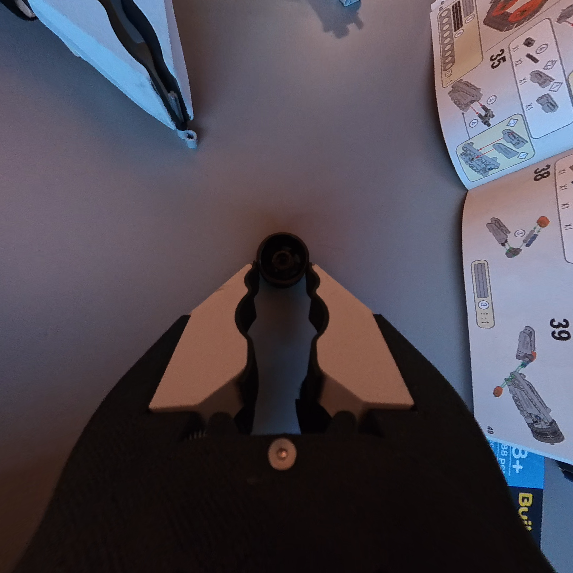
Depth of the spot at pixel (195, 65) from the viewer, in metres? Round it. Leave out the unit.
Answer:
0.17
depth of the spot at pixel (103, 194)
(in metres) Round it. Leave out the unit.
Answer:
0.14
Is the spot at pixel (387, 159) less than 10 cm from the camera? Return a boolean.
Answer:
False
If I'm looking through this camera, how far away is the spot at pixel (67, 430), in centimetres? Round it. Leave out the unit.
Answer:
12
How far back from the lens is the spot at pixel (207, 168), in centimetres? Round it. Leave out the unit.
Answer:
16
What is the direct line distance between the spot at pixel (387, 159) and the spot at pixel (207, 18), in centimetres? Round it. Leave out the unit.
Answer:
17
